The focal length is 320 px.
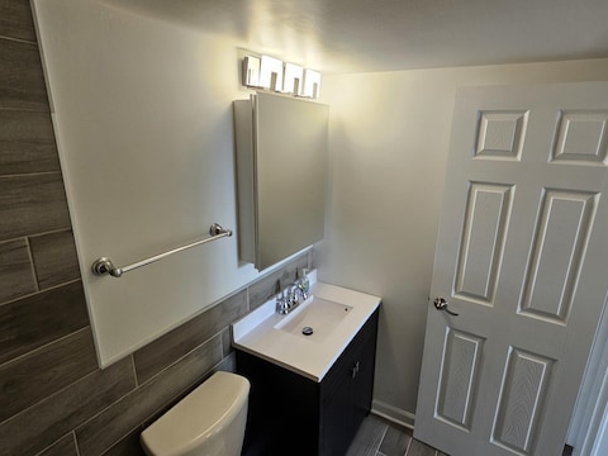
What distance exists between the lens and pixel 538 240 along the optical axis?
1371mm

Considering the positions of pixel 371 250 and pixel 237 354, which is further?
pixel 371 250

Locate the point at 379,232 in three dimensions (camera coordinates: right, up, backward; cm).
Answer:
(46, -3, -193)

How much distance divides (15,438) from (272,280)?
45.1 inches

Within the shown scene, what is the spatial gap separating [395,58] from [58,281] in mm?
1509

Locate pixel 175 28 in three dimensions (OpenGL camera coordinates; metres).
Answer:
(-0.44, 0.69, -1.15)

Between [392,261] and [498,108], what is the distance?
98 centimetres

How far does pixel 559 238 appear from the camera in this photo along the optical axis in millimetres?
1327

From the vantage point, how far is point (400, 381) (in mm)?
2064

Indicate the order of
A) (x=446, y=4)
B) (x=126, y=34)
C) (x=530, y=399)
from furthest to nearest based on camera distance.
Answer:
(x=530, y=399)
(x=126, y=34)
(x=446, y=4)

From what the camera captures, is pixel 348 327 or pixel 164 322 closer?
pixel 164 322

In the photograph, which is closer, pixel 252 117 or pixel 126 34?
pixel 126 34

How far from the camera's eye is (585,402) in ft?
5.24

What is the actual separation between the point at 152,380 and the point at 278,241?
76 centimetres

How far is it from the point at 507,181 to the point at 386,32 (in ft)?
2.74

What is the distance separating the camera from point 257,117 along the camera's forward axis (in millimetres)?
1337

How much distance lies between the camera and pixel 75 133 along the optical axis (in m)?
0.93

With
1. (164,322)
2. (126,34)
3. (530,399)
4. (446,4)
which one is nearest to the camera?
(446,4)

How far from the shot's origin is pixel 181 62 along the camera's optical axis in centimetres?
119

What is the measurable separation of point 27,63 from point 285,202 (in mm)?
1013

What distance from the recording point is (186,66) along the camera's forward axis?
3.96ft

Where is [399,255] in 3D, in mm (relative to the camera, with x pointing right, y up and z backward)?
(579, -163, -1894)

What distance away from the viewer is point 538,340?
146 centimetres
